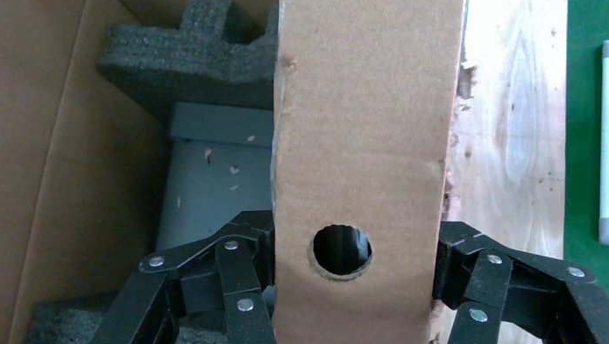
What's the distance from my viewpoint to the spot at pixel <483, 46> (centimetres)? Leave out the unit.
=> 86.1
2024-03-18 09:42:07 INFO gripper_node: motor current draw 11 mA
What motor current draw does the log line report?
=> The log line reports a motor current draw of 11 mA.
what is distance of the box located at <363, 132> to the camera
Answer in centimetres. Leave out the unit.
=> 11.5
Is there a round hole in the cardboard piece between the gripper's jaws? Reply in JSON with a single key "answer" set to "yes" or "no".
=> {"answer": "yes"}
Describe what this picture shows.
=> A black gripper has its jaws on either side of a brown cardboard piece with a round hole, above an open cardboard box with dark foam in it and a light wooden surface.
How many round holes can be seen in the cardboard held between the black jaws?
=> Just one
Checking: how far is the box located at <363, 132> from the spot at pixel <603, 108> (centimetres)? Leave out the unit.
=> 108.9
